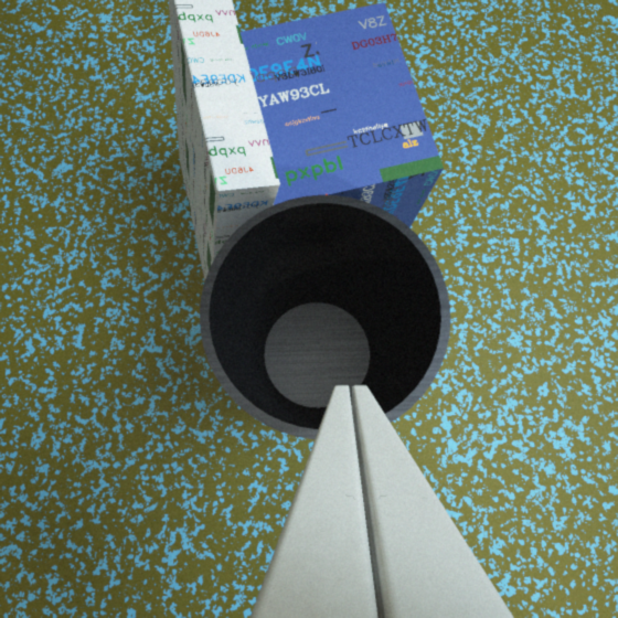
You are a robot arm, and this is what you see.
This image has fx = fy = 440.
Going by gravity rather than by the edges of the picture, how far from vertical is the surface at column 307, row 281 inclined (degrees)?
5°.

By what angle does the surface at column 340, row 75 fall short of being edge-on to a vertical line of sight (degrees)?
90°.

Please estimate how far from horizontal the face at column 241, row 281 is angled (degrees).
87°.

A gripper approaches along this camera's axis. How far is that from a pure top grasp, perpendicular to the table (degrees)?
13°.

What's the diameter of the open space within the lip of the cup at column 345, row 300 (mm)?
78mm.

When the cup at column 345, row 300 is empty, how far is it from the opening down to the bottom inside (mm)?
116mm.

